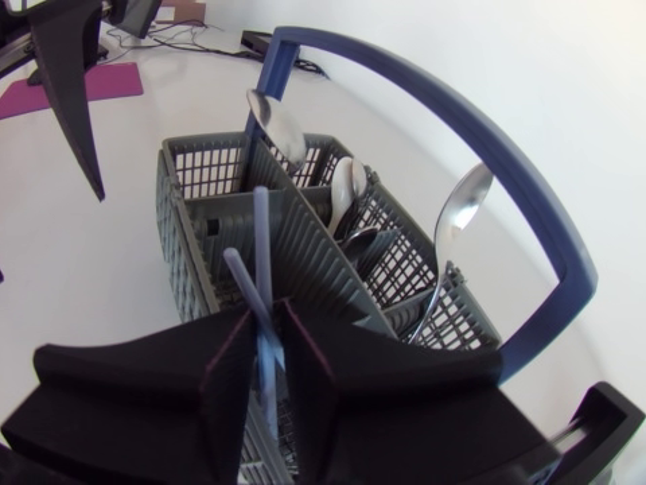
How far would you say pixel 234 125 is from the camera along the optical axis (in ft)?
1.513

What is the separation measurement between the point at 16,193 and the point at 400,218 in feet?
1.356

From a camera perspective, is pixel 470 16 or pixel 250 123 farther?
pixel 470 16

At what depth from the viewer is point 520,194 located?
0.246 ft

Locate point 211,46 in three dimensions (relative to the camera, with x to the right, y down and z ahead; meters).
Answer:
(-0.348, -0.658, 0.822)

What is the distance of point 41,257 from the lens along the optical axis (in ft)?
0.640

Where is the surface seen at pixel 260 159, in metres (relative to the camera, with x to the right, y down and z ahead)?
(-0.046, -0.062, 0.219)

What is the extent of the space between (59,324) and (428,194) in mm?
545

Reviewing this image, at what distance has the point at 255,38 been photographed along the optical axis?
84.7 centimetres

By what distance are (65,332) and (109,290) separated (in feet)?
0.184

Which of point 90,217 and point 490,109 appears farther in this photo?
point 490,109

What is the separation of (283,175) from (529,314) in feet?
1.423

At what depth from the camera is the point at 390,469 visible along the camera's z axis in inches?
1.26

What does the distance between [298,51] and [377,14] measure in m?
0.704

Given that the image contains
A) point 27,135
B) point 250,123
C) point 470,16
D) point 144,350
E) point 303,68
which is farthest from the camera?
point 303,68

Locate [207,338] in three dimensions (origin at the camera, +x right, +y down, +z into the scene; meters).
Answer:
(-0.024, 0.021, 0.061)

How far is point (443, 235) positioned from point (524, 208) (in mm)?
104

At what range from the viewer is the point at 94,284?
207 millimetres

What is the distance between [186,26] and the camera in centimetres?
102.1

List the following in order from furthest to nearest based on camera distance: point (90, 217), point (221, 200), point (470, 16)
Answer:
point (470, 16), point (90, 217), point (221, 200)

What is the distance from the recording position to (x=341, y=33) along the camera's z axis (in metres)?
0.768

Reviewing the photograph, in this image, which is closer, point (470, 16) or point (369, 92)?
point (470, 16)

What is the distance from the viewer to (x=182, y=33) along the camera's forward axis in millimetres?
904
